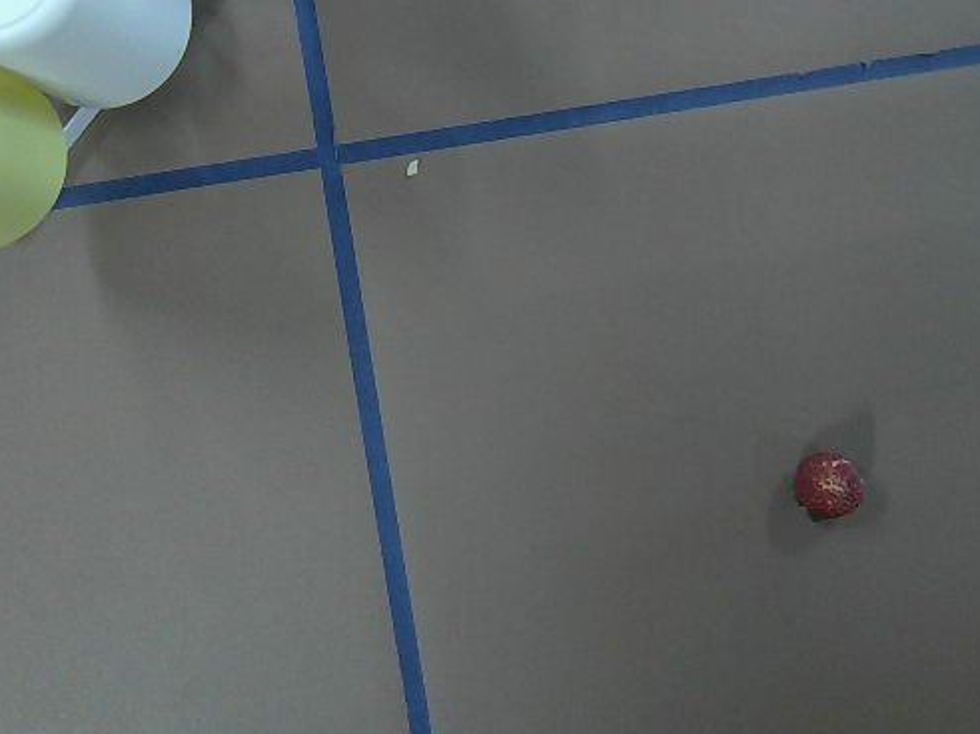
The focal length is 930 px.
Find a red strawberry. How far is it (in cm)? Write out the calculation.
Location: (829, 483)
Opposite edges: (795, 486), (863, 486)
Size in the image = 863 - 795 = 68 px
Physical size: about 2.9 cm
Distance from the camera = focal length * physical size / size in the image = 930 * 2.9 / 68 = 39.7 cm
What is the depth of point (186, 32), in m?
0.363
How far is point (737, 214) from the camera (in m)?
0.450
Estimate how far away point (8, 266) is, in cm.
43.6
